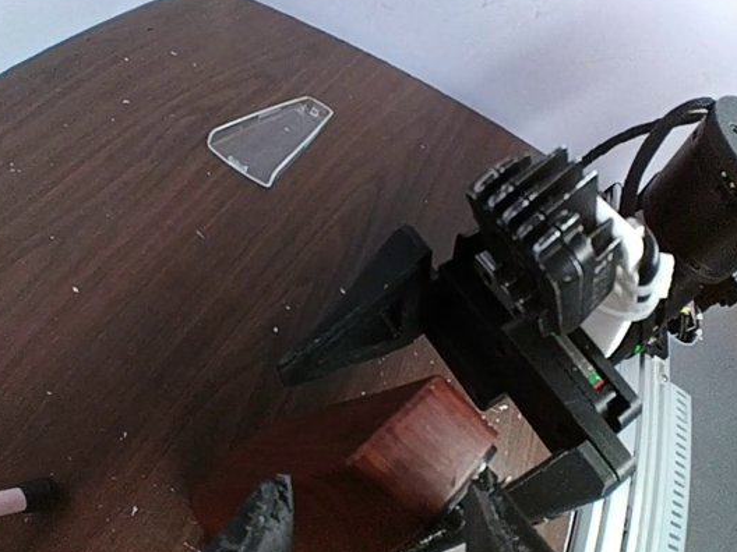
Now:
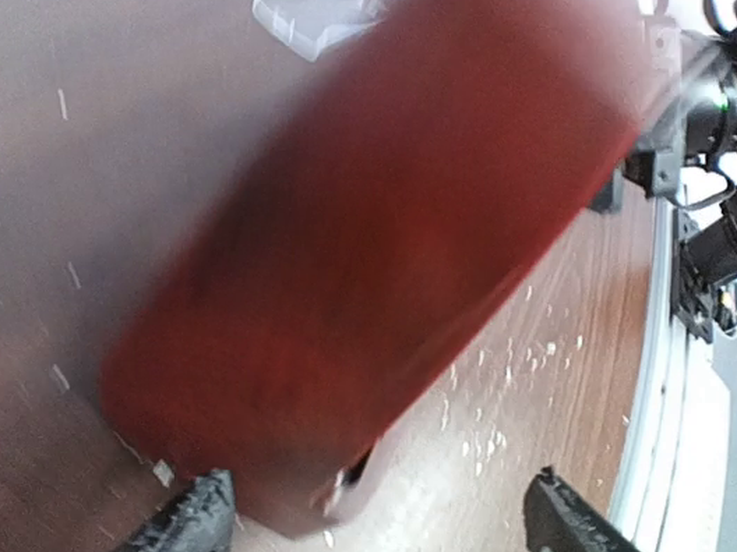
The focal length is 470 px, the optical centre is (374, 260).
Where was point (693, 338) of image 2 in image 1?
[648, 357]
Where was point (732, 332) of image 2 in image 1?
[691, 338]
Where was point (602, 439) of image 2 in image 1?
hidden
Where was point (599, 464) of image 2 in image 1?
hidden
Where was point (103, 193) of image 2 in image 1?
[127, 363]
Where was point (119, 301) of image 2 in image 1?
[160, 446]
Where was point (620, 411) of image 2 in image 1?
hidden
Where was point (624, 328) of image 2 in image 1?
hidden
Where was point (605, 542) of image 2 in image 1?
on the gripper
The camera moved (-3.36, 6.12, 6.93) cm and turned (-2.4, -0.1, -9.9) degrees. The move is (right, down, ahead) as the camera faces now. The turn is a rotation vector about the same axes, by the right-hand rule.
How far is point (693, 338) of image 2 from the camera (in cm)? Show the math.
In image 1: (648, 357)
Lens distortion: too large to triangulate
Depth by eye ~ 38.8 cm
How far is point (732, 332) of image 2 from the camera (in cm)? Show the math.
In image 1: (691, 338)
Lens distortion: too large to triangulate
Depth by eye ~ 43.3 cm
